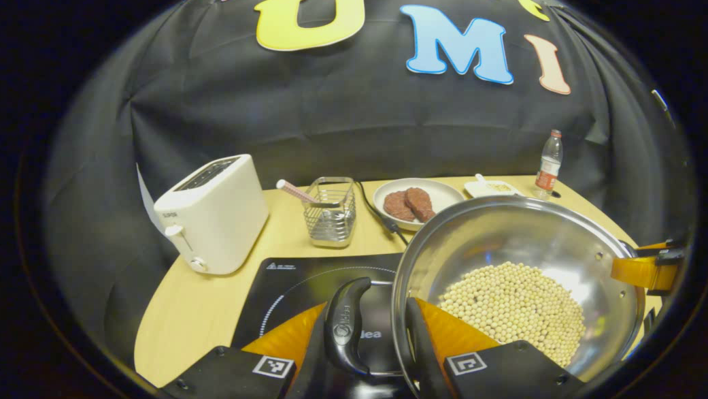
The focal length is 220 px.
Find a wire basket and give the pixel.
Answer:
(330, 210)

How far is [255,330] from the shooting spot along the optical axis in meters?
0.199

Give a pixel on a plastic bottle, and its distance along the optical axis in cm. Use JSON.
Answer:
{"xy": [548, 164], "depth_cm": 43.3}

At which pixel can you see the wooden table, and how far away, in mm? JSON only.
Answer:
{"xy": [203, 308], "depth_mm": 257}

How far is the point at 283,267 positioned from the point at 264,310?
8.2 centimetres

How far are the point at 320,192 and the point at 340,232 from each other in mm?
110

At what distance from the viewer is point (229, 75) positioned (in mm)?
450

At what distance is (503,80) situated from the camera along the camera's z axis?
18.85 inches

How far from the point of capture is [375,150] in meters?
0.610

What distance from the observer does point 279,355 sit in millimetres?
69

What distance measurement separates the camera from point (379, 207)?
501mm

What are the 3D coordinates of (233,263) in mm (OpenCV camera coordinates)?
(-218, 127, 331)

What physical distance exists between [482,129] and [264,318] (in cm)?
75.5

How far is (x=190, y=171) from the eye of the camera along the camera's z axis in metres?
0.586

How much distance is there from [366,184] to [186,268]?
21.45 inches

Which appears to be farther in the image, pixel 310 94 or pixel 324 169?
pixel 324 169

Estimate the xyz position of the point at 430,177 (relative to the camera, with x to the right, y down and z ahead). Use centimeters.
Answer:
(23.9, -8.1, 65.3)

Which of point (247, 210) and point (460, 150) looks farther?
point (460, 150)

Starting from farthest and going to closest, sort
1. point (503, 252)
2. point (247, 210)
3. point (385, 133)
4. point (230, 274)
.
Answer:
point (385, 133)
point (247, 210)
point (230, 274)
point (503, 252)

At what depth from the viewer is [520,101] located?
1.654ft
